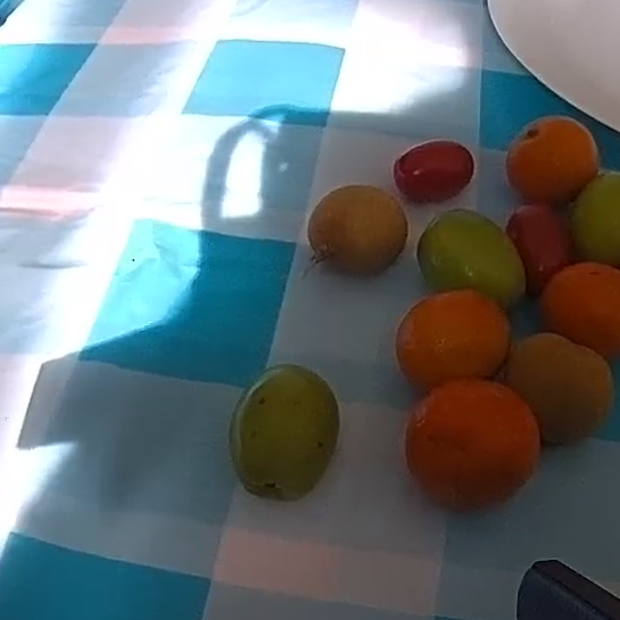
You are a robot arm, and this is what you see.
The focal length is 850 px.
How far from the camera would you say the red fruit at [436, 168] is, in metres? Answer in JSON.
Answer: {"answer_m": 0.270}
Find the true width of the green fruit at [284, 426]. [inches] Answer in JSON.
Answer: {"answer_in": 1.1}
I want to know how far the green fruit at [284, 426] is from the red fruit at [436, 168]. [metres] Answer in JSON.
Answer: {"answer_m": 0.114}
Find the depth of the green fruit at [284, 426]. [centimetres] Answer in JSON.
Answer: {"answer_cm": 20.8}
